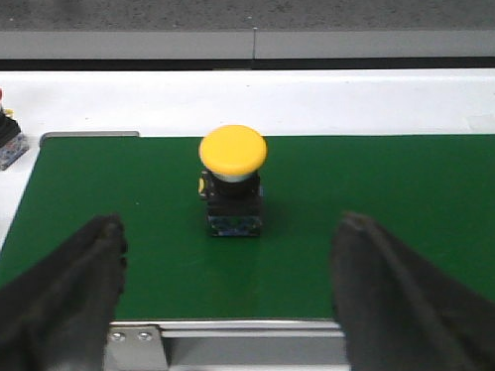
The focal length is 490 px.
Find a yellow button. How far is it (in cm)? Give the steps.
Location: (233, 151)
Opposite edges: (199, 150), (266, 150)
Size in pixels = 266 - 199 = 67 px
Real size ≈ 3.9 cm
Depth = focal length · real size / size in pixels = 490 · 3.9 / 67 = 28.5 cm
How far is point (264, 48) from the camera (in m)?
0.535
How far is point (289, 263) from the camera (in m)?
0.307
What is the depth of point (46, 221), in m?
0.335
